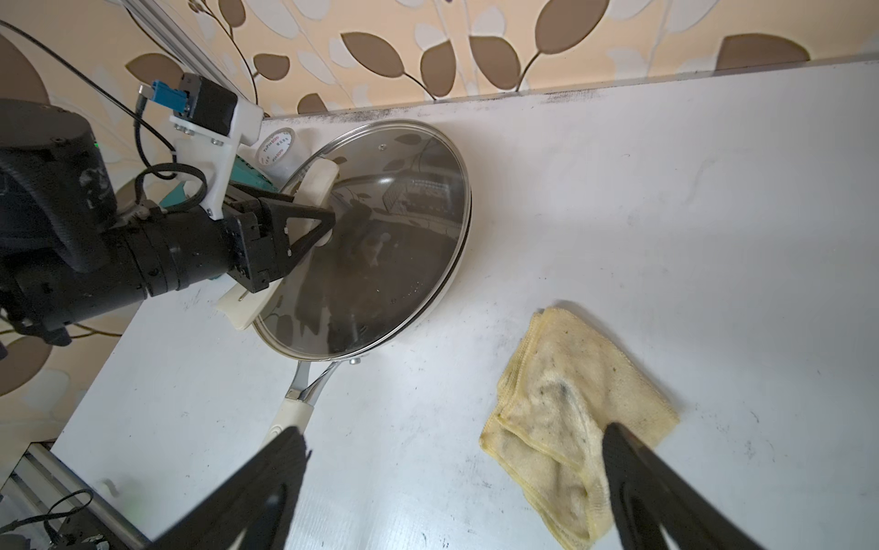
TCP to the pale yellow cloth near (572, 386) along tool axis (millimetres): 144
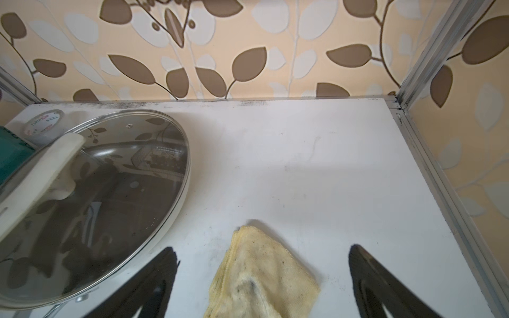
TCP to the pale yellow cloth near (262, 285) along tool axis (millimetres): 86
